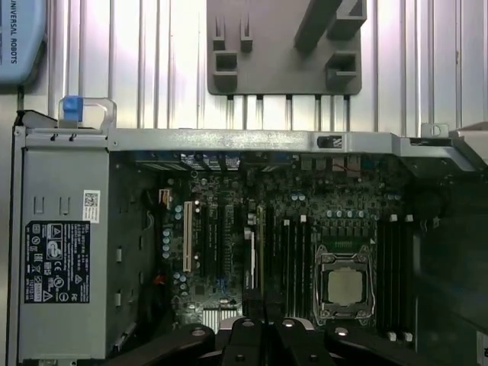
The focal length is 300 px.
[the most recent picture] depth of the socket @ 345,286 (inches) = 14.9
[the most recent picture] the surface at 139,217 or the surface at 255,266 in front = surface at 139,217
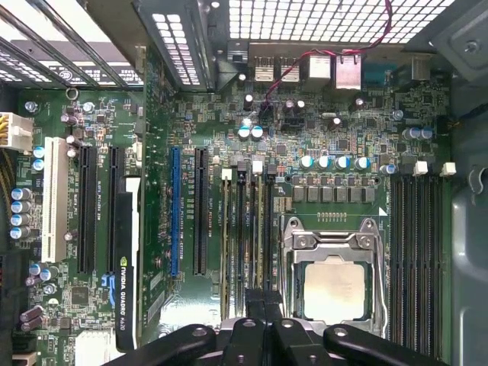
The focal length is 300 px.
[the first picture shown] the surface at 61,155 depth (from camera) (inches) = 9.2
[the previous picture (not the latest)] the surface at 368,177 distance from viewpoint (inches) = 15.4
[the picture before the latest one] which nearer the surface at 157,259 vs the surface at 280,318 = surface at 280,318
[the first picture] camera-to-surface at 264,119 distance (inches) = 16.0
